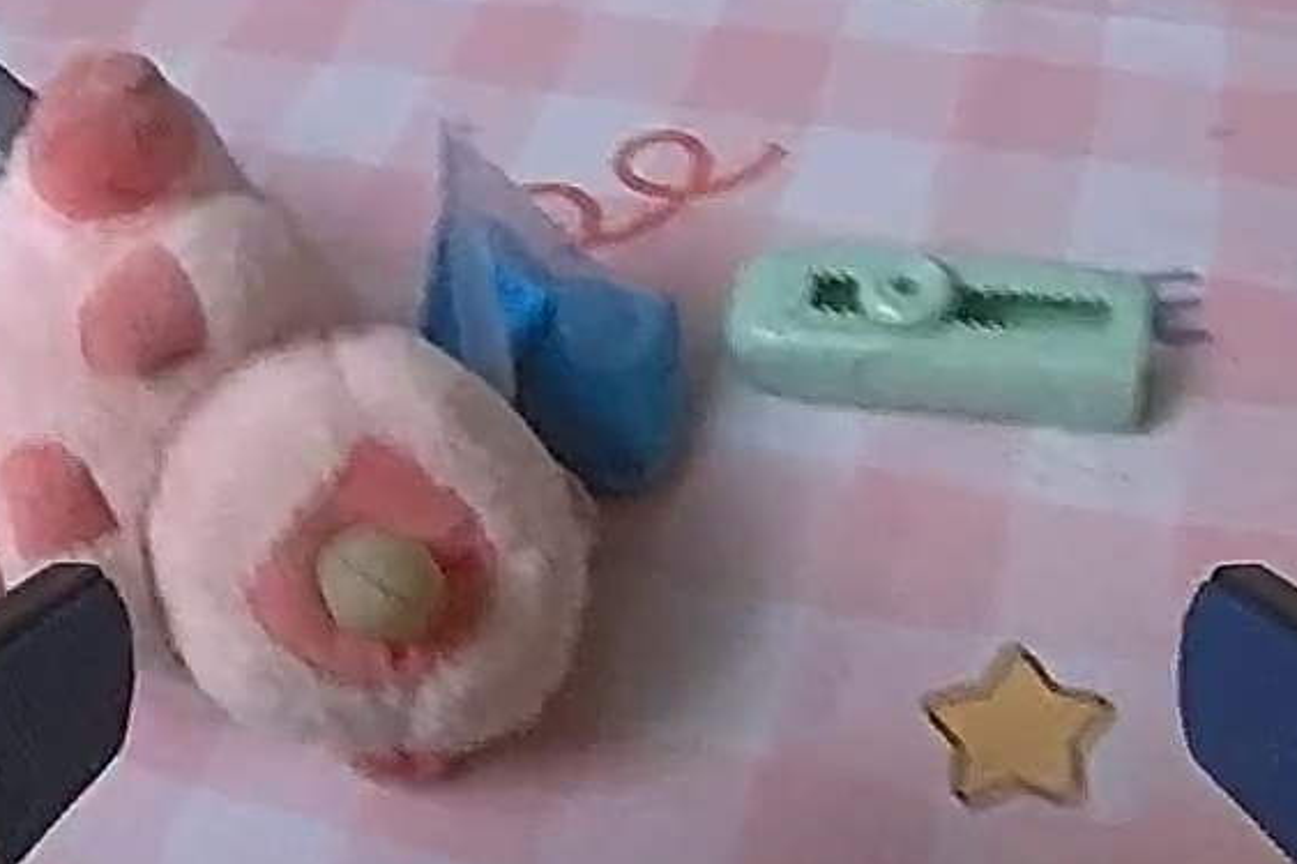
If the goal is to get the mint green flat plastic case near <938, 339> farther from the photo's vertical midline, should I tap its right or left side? left
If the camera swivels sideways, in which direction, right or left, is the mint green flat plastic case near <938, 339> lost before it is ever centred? left
